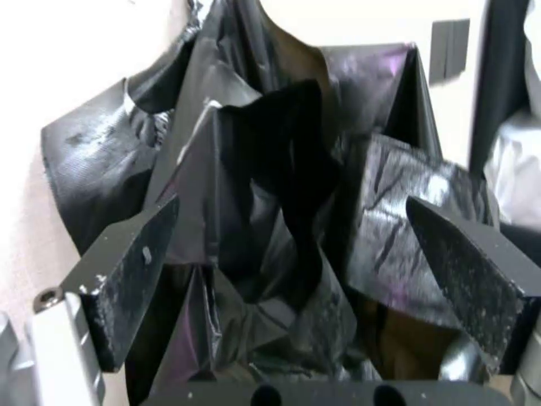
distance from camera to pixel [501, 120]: 708 mm
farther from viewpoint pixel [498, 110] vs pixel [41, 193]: Pixel [498, 110]
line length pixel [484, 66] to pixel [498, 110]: 97 mm
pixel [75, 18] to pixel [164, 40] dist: 69 mm
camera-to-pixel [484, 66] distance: 670 mm
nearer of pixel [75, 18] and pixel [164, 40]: Pixel [75, 18]
